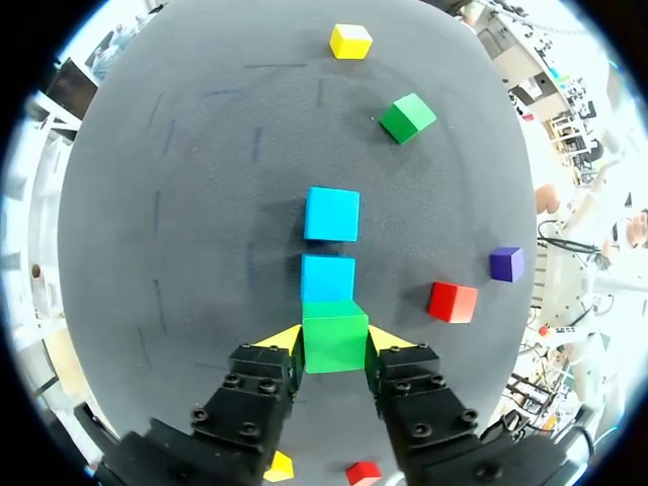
Is the blue cube near (331, 208) more than 0.02 meters wide, edge to edge?
Answer: yes
What's the depth of the green cube near (408, 115) in this frame (m)? Number only.
Answer: 0.133
Which is nearer in depth, the blue cube near (331, 208) or the purple cube near (507, 260)?
Answer: blue cube
